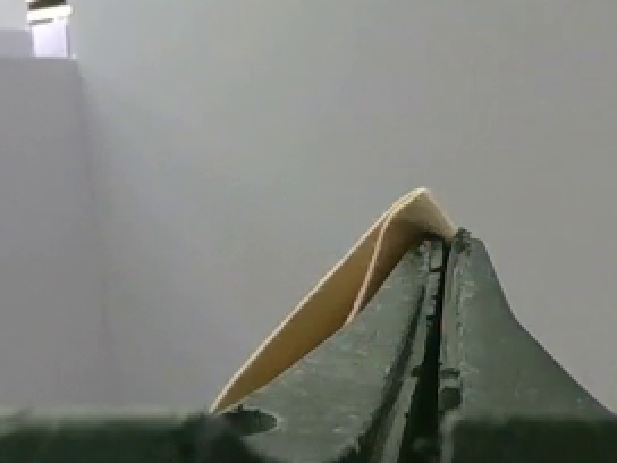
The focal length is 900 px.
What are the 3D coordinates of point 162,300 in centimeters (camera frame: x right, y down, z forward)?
(-17.4, 8.2, 116.4)

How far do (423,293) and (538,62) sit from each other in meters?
0.761

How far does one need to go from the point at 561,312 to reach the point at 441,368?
810mm

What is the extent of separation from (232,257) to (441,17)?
1.278 feet

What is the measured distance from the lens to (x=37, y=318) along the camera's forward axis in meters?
1.153

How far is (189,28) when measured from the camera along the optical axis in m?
1.060

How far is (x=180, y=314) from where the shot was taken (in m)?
1.151

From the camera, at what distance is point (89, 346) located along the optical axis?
3.966ft

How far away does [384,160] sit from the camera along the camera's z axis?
0.947m

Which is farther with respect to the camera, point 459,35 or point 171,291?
point 171,291

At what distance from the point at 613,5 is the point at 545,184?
0.185m

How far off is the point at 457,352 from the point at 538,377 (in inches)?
0.42

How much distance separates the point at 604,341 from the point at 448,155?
0.795ft

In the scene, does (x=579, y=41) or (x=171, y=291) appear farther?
(x=171, y=291)

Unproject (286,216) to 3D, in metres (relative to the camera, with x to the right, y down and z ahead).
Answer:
(-0.022, -0.018, 1.033)

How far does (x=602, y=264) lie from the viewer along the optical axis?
83.2cm

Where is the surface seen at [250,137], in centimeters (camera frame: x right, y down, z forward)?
(-6.3, -10.8, 104.0)

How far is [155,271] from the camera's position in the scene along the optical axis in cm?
116.2

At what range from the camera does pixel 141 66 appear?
3.648 ft

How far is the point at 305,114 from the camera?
992 mm

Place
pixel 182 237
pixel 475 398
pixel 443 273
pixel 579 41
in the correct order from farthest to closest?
pixel 182 237, pixel 579 41, pixel 443 273, pixel 475 398

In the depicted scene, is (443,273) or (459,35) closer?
(443,273)

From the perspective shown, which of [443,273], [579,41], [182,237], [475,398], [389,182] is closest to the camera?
[475,398]
